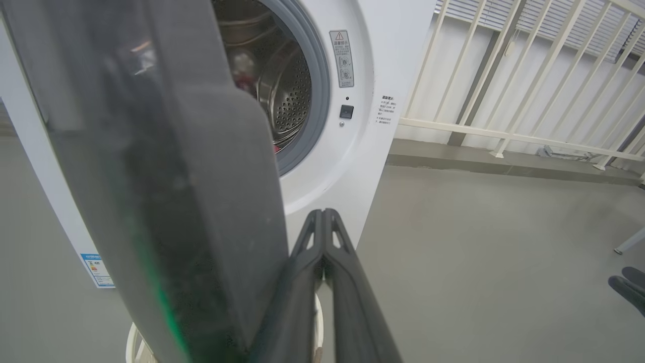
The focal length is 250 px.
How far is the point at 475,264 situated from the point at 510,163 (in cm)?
94.9

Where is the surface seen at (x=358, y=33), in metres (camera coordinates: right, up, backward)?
(0.052, 0.201, -0.346)

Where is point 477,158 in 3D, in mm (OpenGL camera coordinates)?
(913, 101, -1425)

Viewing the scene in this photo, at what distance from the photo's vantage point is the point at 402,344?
21.09 inches

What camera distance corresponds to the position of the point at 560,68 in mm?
1281

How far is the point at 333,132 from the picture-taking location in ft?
1.425

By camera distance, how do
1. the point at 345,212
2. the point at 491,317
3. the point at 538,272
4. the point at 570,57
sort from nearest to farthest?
the point at 345,212, the point at 491,317, the point at 538,272, the point at 570,57

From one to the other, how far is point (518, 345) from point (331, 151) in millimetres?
656

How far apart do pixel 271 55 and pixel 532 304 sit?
98.9 centimetres

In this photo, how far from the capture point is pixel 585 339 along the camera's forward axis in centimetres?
59.6

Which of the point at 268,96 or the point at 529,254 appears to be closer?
the point at 268,96

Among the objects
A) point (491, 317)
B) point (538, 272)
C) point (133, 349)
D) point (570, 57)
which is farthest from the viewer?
point (570, 57)

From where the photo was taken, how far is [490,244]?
865 millimetres

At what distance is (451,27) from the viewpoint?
1.193 meters

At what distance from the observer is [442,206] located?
3.376ft

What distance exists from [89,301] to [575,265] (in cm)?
145.6

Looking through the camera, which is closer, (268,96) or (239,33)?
(239,33)

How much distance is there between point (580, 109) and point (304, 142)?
1954mm

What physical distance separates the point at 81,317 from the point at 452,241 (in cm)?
103.5

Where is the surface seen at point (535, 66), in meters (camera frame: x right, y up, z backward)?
(1.150, 0.587, -1.272)

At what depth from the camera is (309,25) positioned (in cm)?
33.3

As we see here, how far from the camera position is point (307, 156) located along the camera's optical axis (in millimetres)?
453

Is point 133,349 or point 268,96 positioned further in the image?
point 268,96
